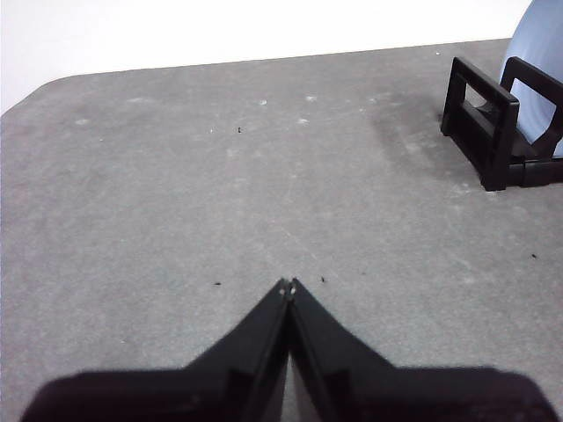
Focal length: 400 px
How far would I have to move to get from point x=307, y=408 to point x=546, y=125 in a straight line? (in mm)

364 mm

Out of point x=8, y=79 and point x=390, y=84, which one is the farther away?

point x=8, y=79

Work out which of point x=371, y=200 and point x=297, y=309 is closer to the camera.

point x=297, y=309

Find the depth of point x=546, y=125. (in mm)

354 mm

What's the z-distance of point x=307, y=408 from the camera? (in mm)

95 mm

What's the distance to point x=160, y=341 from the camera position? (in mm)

237 mm

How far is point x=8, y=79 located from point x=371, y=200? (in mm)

677 mm

